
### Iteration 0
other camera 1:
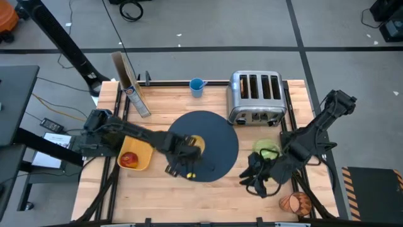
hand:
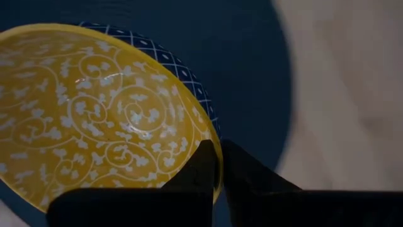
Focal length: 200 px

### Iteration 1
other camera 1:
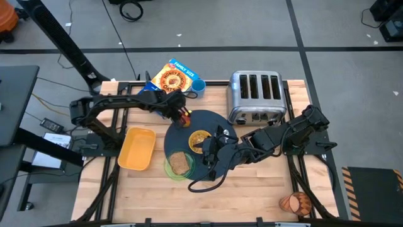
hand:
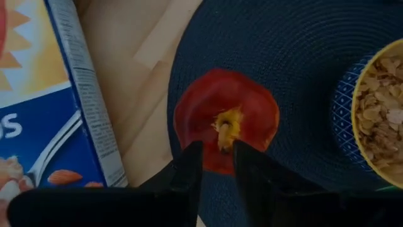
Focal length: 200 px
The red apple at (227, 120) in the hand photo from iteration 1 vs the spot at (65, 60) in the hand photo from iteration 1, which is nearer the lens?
red apple at (227, 120) in the hand photo from iteration 1
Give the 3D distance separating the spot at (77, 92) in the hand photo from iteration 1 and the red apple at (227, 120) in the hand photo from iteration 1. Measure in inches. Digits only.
4.4
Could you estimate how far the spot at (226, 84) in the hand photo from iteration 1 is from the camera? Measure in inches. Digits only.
4.8
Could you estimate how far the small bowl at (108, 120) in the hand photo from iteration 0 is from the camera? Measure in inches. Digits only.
5.5
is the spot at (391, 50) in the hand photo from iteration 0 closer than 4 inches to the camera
Nope.
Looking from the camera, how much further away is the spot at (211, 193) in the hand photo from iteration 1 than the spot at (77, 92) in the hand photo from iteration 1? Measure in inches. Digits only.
2.1
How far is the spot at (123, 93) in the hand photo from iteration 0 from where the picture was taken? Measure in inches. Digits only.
5.3
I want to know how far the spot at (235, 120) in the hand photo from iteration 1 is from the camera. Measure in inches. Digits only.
4.8
